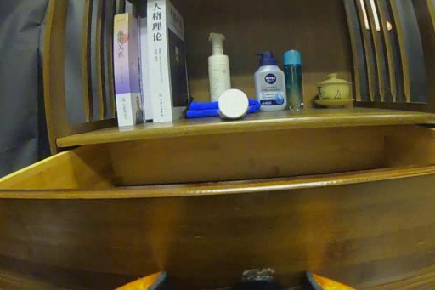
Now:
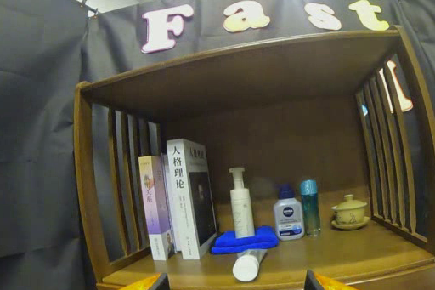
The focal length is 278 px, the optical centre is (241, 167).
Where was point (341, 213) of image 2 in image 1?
[326, 87]
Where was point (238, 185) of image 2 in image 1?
[217, 52]
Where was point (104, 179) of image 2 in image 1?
[68, 77]
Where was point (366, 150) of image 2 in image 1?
[349, 39]
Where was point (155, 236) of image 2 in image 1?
[122, 96]
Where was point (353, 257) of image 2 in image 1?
[348, 114]
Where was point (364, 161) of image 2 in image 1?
[347, 50]
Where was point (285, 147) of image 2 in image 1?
[265, 28]
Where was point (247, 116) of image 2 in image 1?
out of view
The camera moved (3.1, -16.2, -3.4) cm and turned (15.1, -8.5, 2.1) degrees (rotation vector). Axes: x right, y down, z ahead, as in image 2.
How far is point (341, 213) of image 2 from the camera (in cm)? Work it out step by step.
Same point in image 1: (326, 87)
Lens distortion: too large to triangulate
Estimated depth ≈ 56.7 cm
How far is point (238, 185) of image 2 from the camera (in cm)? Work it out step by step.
Same point in image 1: (217, 52)
Lens distortion: too large to triangulate
Estimated depth ≈ 60.0 cm
